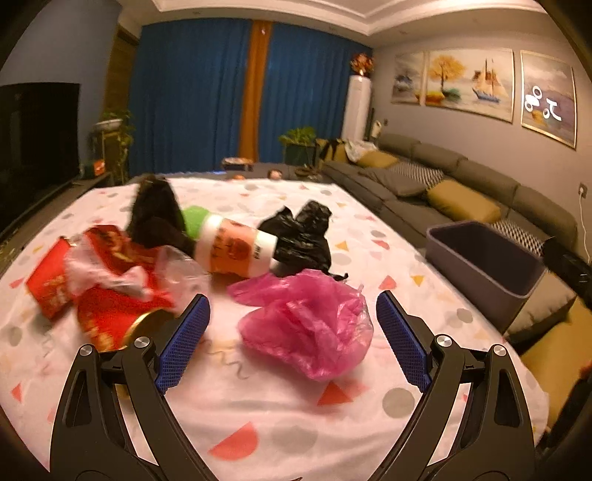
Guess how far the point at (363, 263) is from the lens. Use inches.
12.6 in.
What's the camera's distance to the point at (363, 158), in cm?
244.3 cm.
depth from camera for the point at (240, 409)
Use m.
0.126 m.
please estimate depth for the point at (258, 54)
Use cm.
237.6 cm.
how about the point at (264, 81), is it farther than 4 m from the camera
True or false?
False.
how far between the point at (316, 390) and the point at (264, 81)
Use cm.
336.9 cm.
